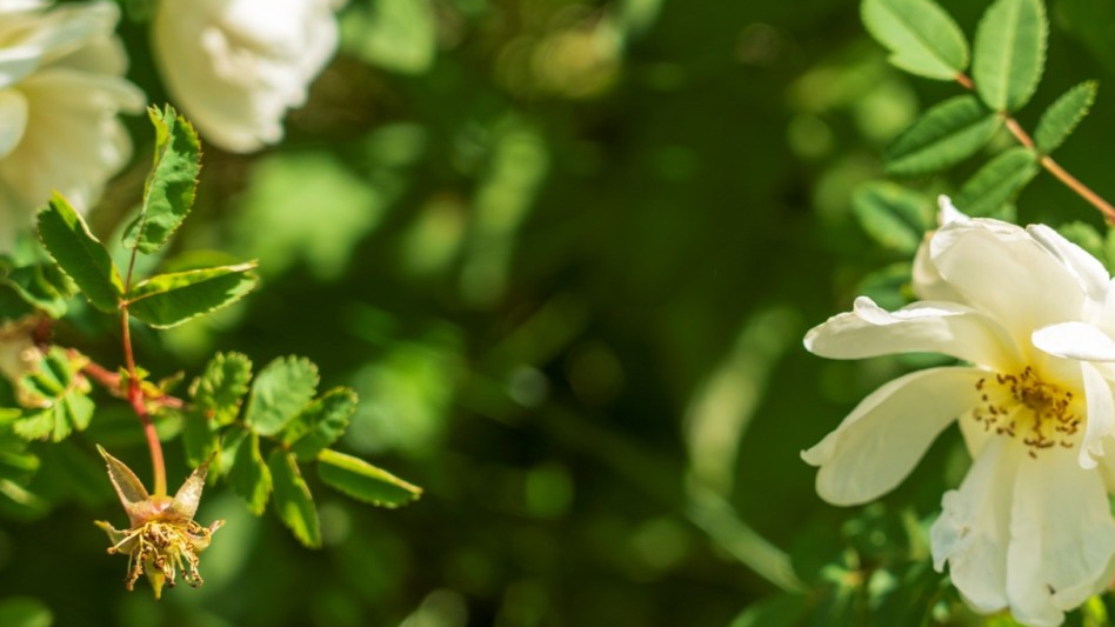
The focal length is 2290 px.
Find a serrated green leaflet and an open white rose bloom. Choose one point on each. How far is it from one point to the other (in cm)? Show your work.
Serrated green leaflet: pixel (168, 180), depth ≈ 27.0 cm
Open white rose bloom: pixel (1034, 420), depth ≈ 28.1 cm
Gap across the image ≈ 10.7 cm
Depth gap = 28.1 - 27.0 = 1.1 cm
Straight-line distance = sqrt(gap across the image^2 + depth gap^2) = sqrt(10.7^2 + 1.1^2) = 10.8 cm
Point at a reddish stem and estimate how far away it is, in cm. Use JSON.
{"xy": [1101, 204], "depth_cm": 27.6}
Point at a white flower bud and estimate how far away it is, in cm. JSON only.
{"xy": [249, 21], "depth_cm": 32.8}
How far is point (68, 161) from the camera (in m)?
0.322
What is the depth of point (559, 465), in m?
0.468
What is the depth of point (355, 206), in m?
0.449
